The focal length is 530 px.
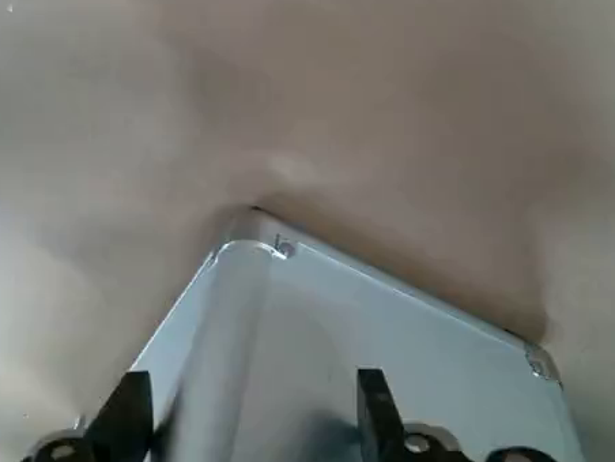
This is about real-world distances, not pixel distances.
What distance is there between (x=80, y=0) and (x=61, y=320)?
0.174 m

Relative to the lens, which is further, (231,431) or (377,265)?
(377,265)

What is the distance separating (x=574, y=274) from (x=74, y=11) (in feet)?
0.672

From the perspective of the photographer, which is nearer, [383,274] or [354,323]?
[354,323]

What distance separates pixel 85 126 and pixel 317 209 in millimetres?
90

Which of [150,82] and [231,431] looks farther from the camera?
[150,82]

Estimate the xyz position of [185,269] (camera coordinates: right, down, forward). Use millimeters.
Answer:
(-54, 17, 232)

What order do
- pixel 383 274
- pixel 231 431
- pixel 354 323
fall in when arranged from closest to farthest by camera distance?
pixel 231 431, pixel 354 323, pixel 383 274

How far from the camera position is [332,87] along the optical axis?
16.6 centimetres

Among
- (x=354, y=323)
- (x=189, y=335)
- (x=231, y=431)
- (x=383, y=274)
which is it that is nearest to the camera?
(x=231, y=431)

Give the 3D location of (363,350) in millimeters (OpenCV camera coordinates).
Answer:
(18, 39, 177)

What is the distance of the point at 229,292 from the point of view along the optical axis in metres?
0.165

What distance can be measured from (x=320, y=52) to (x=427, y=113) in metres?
0.040

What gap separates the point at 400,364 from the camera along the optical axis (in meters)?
0.183

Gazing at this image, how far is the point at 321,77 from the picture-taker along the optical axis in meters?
0.164

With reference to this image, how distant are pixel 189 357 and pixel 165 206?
76mm

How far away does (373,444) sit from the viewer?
0.387 ft

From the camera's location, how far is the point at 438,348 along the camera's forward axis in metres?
0.199

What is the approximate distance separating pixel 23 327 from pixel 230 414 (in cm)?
19.1

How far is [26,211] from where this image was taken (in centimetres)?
21.6

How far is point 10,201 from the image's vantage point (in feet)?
0.697

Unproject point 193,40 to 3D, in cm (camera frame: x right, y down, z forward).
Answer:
(-3.5, -5.9, 15.8)

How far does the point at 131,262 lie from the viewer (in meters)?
0.231
